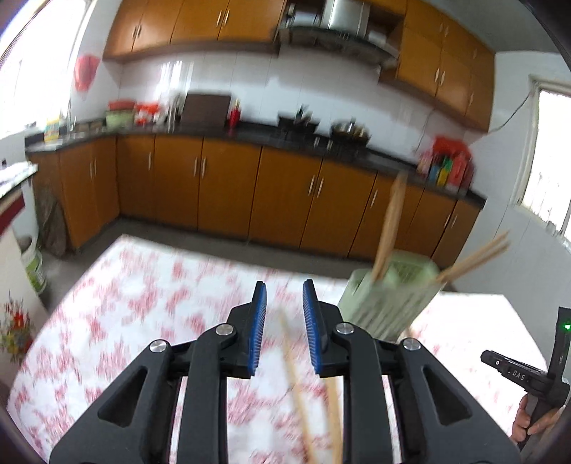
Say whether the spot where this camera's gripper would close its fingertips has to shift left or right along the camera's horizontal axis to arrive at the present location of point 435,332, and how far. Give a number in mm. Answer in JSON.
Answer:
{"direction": "right", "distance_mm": 316}

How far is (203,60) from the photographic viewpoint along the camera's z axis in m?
1.403

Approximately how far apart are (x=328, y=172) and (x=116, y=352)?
4.413ft

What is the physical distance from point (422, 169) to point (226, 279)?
205.0 centimetres

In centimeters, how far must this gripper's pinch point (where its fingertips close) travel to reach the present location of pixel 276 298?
25.1

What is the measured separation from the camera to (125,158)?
1254 millimetres

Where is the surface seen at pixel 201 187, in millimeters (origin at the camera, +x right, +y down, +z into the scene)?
(-557, -296, 1380)

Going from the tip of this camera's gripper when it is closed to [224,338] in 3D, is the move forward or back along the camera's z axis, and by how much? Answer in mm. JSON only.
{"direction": "back", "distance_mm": 60}

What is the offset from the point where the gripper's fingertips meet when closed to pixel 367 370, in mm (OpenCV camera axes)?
(24, 5, -79)

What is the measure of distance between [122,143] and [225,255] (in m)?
1.160

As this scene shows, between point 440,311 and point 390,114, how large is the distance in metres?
1.818

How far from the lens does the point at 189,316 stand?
294 millimetres

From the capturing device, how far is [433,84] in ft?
3.686

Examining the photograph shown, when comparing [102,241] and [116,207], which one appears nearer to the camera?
[102,241]

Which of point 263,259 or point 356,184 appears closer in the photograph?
point 356,184

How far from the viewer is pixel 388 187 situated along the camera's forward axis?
135.7cm

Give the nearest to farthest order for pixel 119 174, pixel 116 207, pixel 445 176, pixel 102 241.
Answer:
pixel 102 241, pixel 119 174, pixel 116 207, pixel 445 176

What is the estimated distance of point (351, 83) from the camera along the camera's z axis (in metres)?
1.500

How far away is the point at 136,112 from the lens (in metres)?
1.431

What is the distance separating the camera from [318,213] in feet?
4.812

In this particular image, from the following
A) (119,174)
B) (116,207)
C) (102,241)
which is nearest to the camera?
(102,241)

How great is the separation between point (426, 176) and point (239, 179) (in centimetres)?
167.3

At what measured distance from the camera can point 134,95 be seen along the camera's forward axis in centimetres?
149.6

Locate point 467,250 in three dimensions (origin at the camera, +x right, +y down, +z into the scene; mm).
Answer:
(1686, 174, 1507)

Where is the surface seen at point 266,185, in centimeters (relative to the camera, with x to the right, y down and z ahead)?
(-11.5, -29.3, 137.8)

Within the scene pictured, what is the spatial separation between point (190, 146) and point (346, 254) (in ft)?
4.419

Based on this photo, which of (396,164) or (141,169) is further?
(396,164)
